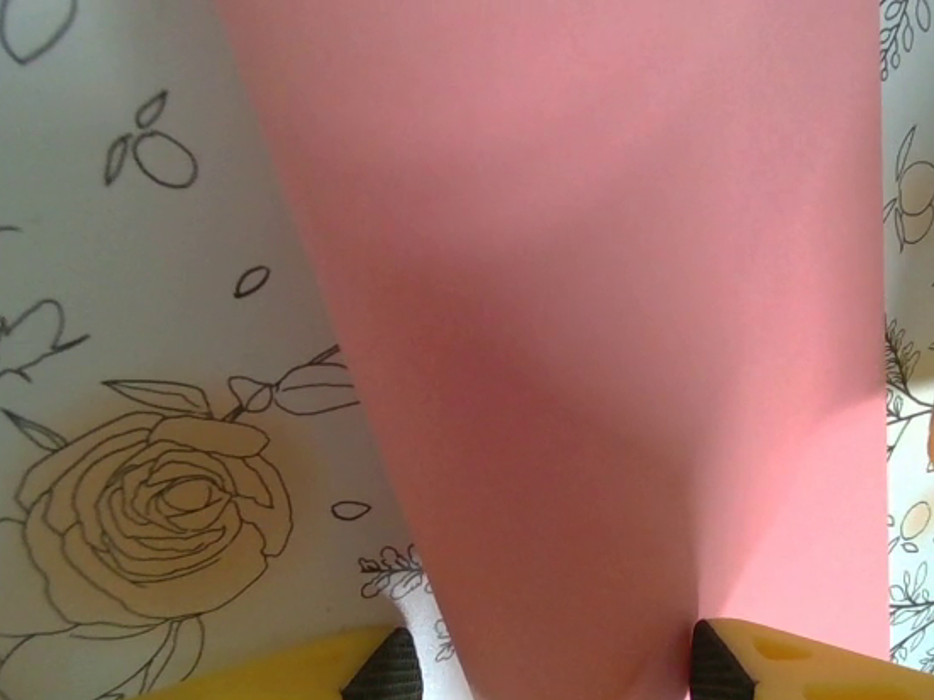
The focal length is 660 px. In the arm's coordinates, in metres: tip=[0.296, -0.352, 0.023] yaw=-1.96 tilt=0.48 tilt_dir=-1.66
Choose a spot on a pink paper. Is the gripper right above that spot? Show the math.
Pink paper: at (589, 221)
Spot straight below the gripper: (537, 634)
Offset right in the picture: about 0.007 m
Offset up in the picture: about 0.058 m
Picture right, in the arm's axes = (cos(yaw), sin(yaw)) = (cos(-1.96), sin(-1.96)) = (-0.379, -0.925)
Picture up, in the arm's axes = (-sin(yaw), cos(yaw)) = (0.925, -0.379)
Move = offset right * picture right + offset up * picture up = 0.007 * (-0.379, -0.925) + 0.058 * (0.925, -0.379) = (0.051, -0.028) m
New position = tip + move = (0.296, -0.352) + (0.051, -0.028) = (0.347, -0.380) m
Distance to move = sqrt(0.051^2 + (-0.028)^2) = 0.058 m
Lined up (within 0.02 m)? 0.058 >= 0.02, so no
